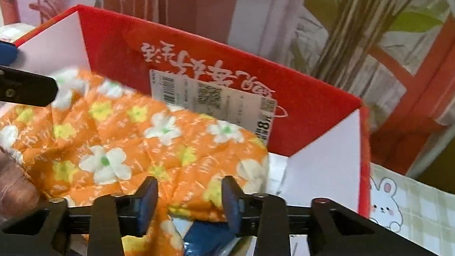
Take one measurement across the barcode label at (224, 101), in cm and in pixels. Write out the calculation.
Real size ≈ 13.6 cm
Edges: (149, 70), (273, 122)
Size in pixels = √((273 − 149)² + (122 − 70)²) = 134 px
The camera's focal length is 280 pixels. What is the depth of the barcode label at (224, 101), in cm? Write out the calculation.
Distance from the camera = focal length × real size ÷ size in pixels = 280 × 13.6 ÷ 134 = 28.4 cm
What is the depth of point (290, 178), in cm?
24.6
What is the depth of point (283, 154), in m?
0.28
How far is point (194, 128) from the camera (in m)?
0.25
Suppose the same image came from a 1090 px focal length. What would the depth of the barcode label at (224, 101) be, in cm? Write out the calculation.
Distance from the camera = focal length × real size ÷ size in pixels = 1090 × 13.6 ÷ 134 = 110.6 cm
